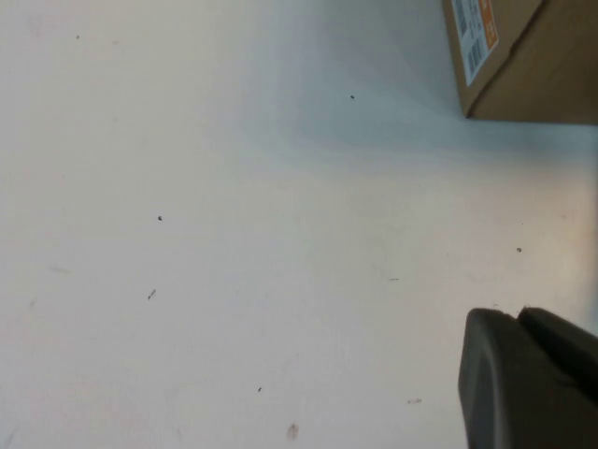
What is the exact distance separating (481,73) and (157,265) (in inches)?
9.97

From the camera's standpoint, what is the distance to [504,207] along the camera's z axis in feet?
1.311

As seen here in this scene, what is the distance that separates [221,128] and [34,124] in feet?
0.409

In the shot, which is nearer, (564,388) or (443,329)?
(564,388)

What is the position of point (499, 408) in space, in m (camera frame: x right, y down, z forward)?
(0.028, 0.023, 0.078)

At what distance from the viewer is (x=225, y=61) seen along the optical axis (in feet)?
1.382

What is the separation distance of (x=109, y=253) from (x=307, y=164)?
14.5 cm

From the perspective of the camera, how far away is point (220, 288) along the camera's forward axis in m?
0.356

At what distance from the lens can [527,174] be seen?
0.412 meters

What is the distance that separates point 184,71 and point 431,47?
0.192 meters

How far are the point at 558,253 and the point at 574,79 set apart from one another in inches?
4.56

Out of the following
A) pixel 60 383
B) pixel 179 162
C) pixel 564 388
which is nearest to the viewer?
pixel 564 388

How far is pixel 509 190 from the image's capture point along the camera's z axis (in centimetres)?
40.6

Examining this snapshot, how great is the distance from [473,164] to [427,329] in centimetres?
13.0

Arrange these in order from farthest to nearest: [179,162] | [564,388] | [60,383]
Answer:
1. [179,162]
2. [60,383]
3. [564,388]

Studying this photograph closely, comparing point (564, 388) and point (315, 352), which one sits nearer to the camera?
point (564, 388)

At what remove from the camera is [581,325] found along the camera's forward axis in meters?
0.372

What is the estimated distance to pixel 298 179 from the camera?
1.284ft

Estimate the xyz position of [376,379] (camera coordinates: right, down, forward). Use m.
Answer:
(0.049, 0.086, 0.344)

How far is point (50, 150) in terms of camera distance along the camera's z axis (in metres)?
0.378

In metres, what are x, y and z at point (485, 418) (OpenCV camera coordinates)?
(0.032, 0.031, 0.097)

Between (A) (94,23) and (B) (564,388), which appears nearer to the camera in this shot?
(B) (564,388)

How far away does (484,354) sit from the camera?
9.7 centimetres
